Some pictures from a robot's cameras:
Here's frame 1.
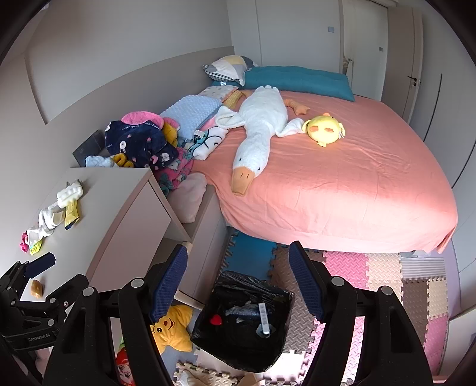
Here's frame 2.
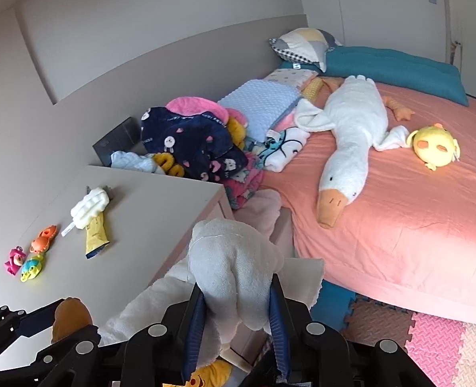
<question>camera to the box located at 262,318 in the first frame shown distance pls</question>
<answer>66.3 cm.</answer>
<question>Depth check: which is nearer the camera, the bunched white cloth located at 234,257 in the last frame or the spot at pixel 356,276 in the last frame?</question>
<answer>The bunched white cloth located at 234,257 in the last frame.</answer>
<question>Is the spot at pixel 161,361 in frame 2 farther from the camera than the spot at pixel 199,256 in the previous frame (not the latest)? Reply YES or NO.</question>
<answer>NO.</answer>
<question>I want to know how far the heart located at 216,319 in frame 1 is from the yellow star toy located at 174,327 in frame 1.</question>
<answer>22.7 cm.</answer>
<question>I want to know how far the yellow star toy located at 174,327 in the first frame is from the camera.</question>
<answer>68.9 cm.</answer>
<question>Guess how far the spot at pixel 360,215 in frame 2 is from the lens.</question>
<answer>65.1 cm.</answer>
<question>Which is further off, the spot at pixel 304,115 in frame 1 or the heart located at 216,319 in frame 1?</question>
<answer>The spot at pixel 304,115 in frame 1.</answer>
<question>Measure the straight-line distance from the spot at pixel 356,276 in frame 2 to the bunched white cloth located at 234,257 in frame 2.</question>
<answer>82.9 cm.</answer>
